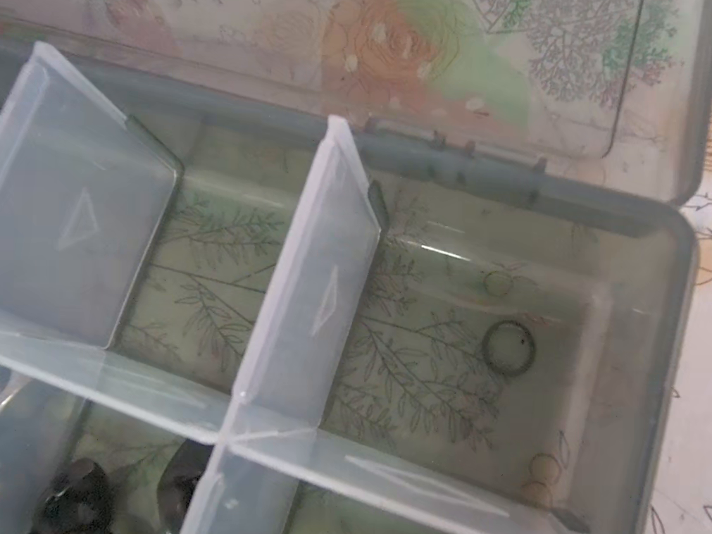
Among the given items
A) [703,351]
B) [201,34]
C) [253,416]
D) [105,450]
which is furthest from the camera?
[201,34]

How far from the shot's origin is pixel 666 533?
112mm

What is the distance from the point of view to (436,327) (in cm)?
14.0

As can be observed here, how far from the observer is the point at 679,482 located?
115 millimetres

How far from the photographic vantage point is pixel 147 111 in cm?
13.8

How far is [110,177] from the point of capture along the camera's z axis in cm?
14.5

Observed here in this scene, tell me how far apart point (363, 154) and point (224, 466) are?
0.07 m

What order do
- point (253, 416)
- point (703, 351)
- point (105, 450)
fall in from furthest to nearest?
point (105, 450)
point (703, 351)
point (253, 416)

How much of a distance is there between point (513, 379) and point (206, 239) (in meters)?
0.11

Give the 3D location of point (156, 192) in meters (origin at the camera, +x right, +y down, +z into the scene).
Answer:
(-0.062, -0.021, 0.163)

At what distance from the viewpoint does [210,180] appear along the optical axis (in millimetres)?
169

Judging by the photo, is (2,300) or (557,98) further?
(557,98)

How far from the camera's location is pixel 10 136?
0.12 metres

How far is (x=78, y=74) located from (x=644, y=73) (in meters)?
0.16

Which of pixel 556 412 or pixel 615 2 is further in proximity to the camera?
pixel 615 2

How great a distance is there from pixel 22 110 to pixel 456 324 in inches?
4.58

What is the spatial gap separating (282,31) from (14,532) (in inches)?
6.75

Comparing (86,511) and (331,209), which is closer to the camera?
(331,209)

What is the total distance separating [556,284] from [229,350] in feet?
0.33

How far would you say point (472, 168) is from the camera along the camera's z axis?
0.10 metres

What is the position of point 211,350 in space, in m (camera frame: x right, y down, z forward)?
(-0.044, 0.025, 0.154)

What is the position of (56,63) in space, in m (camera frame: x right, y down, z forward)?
(-0.069, -0.044, 0.124)

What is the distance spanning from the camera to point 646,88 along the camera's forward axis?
149 millimetres
